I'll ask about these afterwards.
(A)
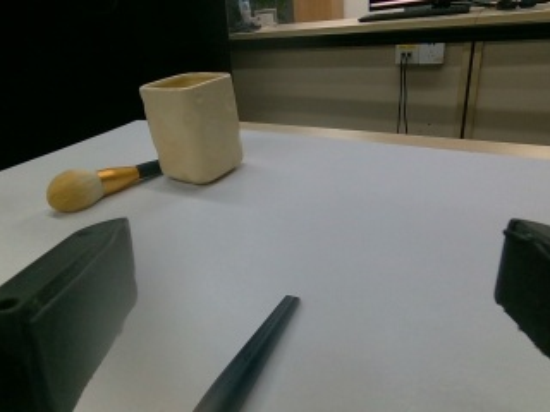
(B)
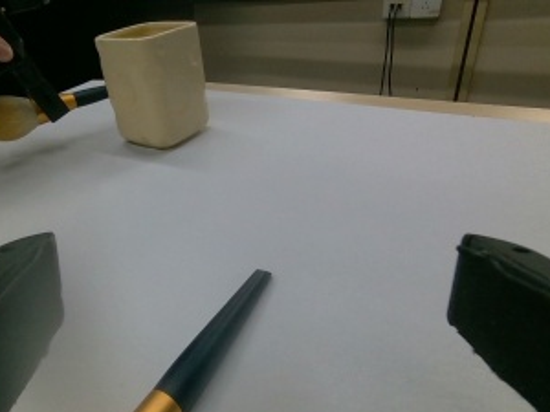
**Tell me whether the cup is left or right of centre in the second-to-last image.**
left

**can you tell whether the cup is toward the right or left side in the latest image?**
left

